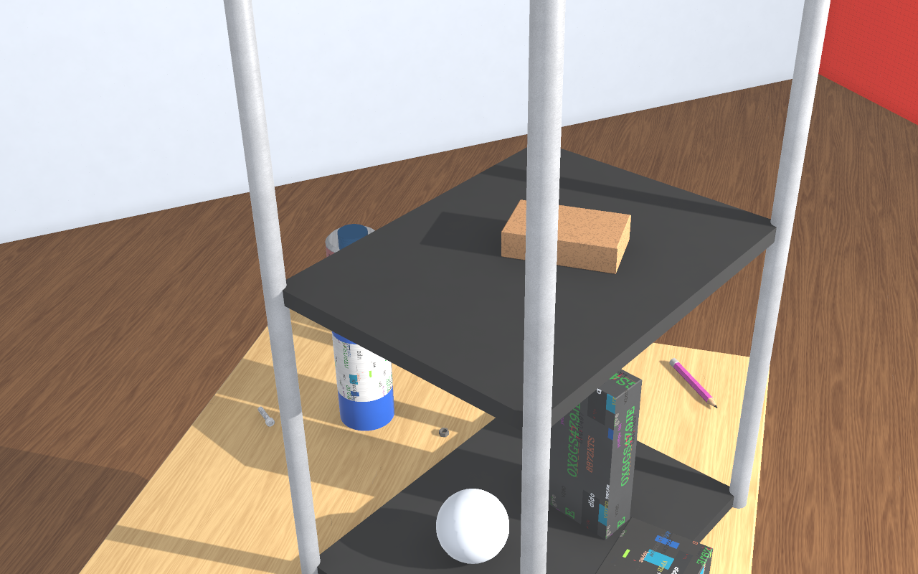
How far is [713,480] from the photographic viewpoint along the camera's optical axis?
1094mm

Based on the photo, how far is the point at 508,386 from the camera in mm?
739

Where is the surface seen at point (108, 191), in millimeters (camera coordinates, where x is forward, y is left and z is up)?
(3295, 1048, 284)

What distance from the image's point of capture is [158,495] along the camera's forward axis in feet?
3.647

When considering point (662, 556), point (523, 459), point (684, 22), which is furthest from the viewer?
point (684, 22)

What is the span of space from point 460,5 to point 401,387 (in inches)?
95.55

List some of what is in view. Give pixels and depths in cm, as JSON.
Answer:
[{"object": "bolt", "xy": [266, 417], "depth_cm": 120.1}, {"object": "ball", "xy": [472, 526], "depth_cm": 96.8}]

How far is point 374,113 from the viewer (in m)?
3.526

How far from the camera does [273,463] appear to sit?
1.148 meters

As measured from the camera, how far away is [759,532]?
2.210 meters

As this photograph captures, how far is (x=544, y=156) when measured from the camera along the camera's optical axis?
59.6cm

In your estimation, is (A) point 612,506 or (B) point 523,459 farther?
(A) point 612,506

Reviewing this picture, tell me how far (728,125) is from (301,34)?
1521 mm

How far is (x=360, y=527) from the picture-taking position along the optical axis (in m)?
1.049

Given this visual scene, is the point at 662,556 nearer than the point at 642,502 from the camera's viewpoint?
Yes

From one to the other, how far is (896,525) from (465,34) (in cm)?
202.4

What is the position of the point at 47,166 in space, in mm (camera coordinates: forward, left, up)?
(3181, 1188, 349)

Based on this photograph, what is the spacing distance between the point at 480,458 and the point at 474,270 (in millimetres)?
324
